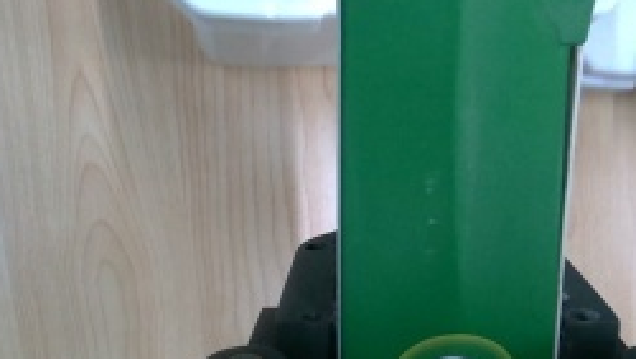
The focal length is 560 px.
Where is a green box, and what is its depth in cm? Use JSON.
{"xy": [459, 44], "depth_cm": 6.6}
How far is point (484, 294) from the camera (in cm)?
7.1
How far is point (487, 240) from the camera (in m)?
0.070
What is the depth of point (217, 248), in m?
0.306
